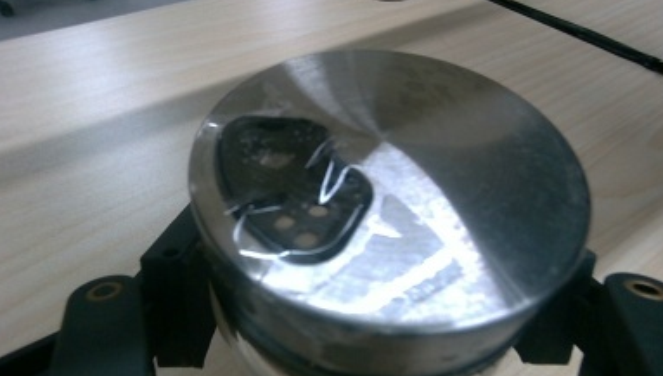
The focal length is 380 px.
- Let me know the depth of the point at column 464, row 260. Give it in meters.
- Estimated at 0.061 meters.
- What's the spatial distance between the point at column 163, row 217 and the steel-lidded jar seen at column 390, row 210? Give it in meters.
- approx 0.165 meters
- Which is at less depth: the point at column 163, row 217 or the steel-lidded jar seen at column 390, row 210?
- The steel-lidded jar seen at column 390, row 210 is nearer.
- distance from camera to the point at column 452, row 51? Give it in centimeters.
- I'd say 33.3 centimeters.
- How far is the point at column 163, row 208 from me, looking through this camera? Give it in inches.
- 7.9 inches from the camera.
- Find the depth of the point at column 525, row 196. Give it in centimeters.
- 6.9 centimeters.
